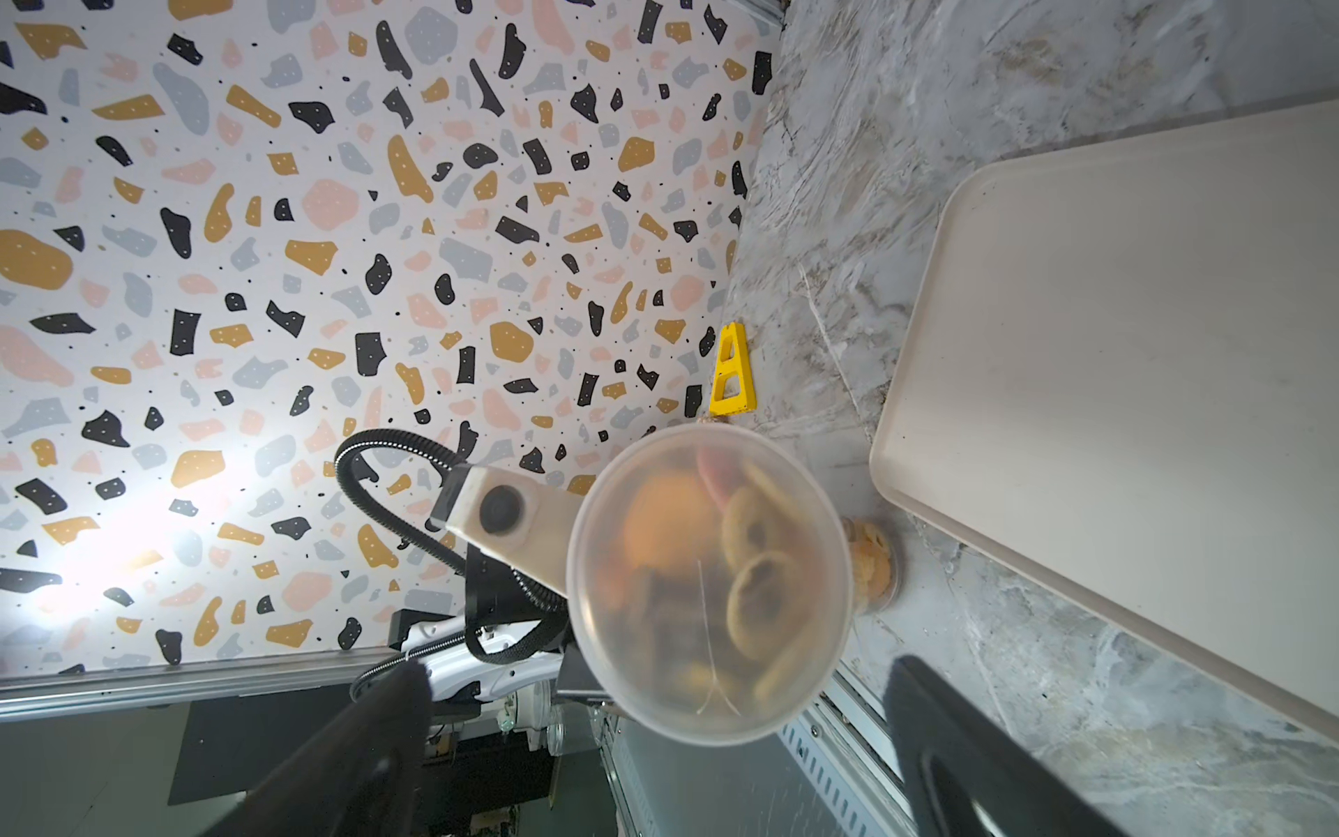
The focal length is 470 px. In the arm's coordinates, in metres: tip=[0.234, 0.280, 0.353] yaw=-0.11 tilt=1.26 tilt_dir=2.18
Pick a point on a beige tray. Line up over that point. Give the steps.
Beige tray: pixel (1109, 428)
Going straight down, the gripper lands at: (1265, 633)
Gap right in the image ≈ -0.033 m
Gap up in the image ≈ 0.109 m
Image right, in the arm's axes = (cos(yaw), sin(yaw)) = (cos(-0.11), sin(-0.11)) = (0.994, -0.110)
Image up, in the arm's axes = (-sin(yaw), cos(yaw)) = (0.110, 0.994)
Move = gap right × image right + gap up × image up = -0.033 × (0.994, -0.110) + 0.109 × (0.110, 0.994) = (-0.021, 0.112) m
Target = tip + move = (0.234, 0.280) + (-0.021, 0.112) = (0.213, 0.392) m
Length of the move = √((-0.021)² + 0.112²) = 0.114 m
Lined up to begin with (within 0.02 m)? 0.114 ≥ 0.02, so no
